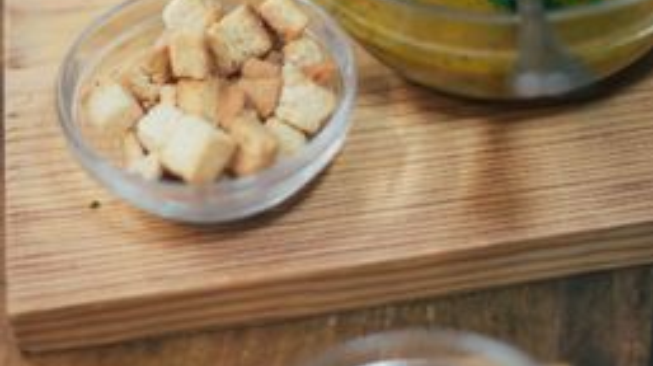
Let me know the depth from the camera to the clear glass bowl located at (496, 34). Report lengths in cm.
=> 73.0 centimeters
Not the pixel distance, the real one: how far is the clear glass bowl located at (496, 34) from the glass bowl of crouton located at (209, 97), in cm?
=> 8.5 centimeters
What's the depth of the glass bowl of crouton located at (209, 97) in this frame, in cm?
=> 73.4 centimeters
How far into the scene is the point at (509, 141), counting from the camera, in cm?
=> 75.1 centimeters
